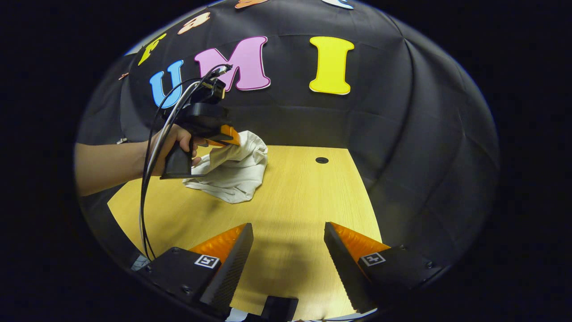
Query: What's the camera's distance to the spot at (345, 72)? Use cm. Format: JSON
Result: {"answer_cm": 40.7}
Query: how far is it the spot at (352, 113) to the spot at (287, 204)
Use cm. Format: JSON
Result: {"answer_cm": 49.1}
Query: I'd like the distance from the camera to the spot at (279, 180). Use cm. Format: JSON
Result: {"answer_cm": 47.4}
